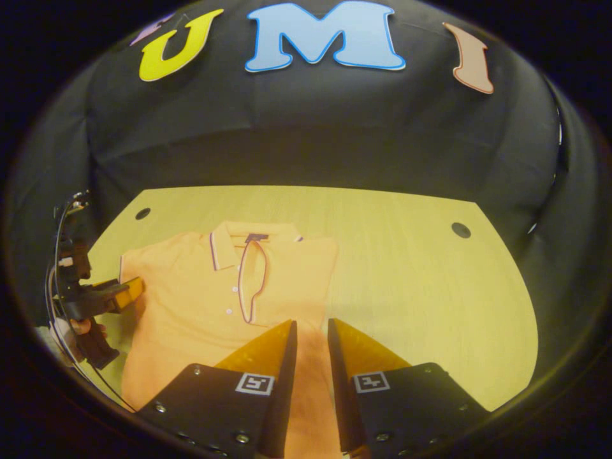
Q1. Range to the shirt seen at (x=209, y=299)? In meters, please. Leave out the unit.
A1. 0.275

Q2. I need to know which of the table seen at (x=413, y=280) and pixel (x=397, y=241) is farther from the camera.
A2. pixel (x=397, y=241)

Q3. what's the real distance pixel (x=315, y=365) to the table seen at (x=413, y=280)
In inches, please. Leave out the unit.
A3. 8.4

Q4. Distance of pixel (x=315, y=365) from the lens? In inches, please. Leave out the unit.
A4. 7.6

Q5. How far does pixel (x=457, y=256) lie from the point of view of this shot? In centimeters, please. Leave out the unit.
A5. 32.6

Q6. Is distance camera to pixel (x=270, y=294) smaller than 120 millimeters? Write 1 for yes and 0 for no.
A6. 0

